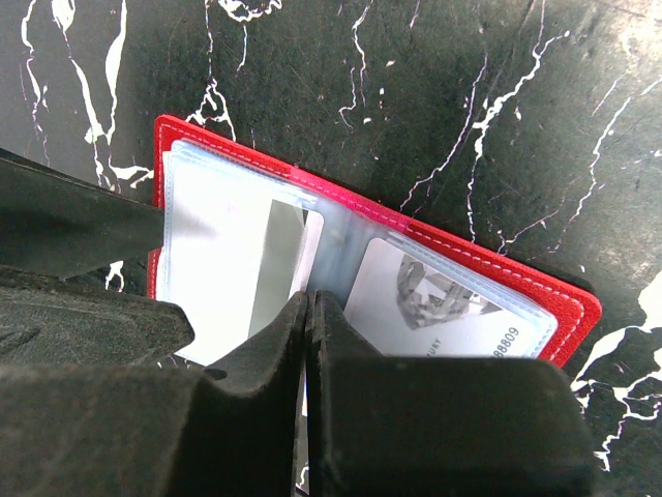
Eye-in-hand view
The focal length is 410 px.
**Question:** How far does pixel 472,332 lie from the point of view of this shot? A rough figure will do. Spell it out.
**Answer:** Five inches

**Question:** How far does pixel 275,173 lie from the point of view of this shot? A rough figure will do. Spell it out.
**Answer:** Five inches

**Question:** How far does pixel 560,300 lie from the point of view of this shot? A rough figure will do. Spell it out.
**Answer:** Five inches

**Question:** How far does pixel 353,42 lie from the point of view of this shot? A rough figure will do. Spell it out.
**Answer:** Four inches

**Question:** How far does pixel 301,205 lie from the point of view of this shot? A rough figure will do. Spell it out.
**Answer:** Five inches

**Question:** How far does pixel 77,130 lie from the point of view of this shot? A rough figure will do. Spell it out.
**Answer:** Seven inches

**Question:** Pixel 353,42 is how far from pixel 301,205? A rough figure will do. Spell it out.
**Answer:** Two inches

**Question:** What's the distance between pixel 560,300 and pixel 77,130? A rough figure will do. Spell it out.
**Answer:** Eight inches

